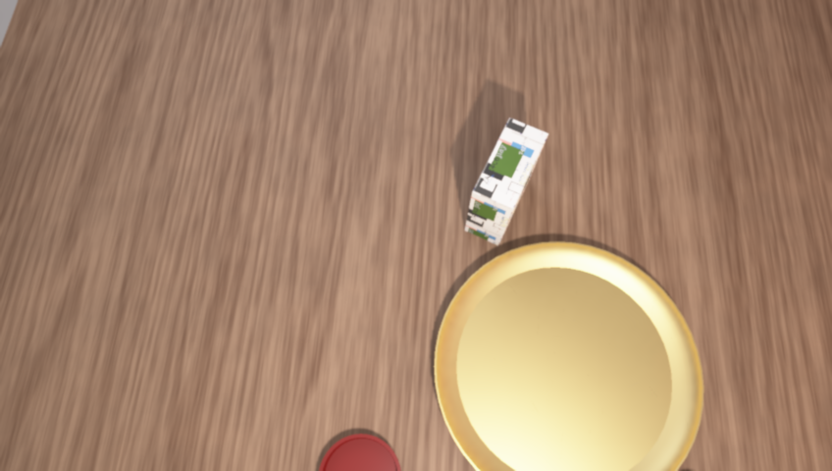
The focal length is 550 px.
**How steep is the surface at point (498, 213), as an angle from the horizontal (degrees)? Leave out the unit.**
90

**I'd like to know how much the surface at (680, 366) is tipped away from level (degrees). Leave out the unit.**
27

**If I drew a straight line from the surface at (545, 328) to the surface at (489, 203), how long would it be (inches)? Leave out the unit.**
5.5

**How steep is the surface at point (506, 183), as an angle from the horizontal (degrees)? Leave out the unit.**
0

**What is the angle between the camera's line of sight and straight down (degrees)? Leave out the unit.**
19

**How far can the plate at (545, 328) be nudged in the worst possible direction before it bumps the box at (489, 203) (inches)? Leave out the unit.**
0.6

